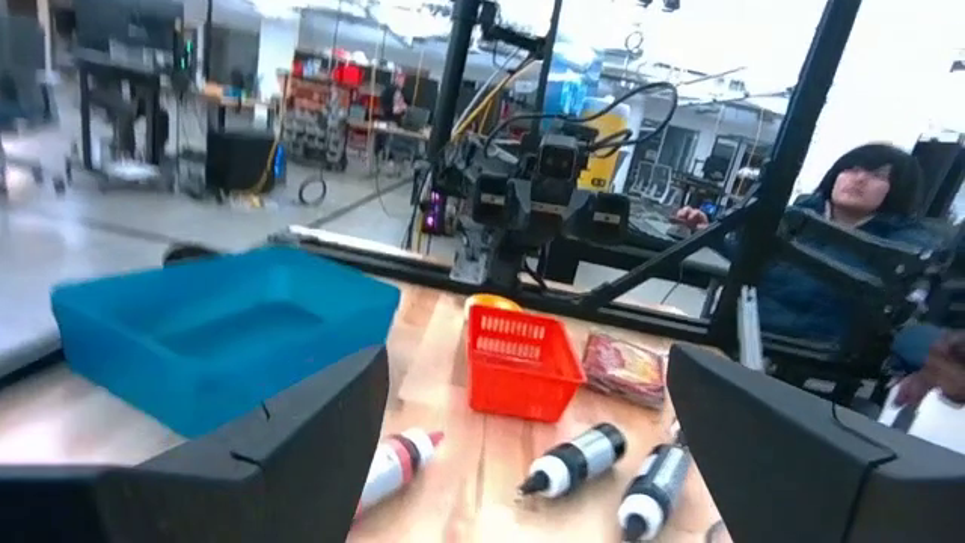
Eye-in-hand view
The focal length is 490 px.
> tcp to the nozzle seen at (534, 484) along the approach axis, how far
18.9 centimetres
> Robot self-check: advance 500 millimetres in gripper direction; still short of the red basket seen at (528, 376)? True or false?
False
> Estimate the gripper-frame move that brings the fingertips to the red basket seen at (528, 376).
Right 2.6 centimetres, down 18.1 centimetres, forward 29.0 centimetres
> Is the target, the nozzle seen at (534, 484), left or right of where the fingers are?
Right
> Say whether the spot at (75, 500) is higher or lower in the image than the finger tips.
Lower
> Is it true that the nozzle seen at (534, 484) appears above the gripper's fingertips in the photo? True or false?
False
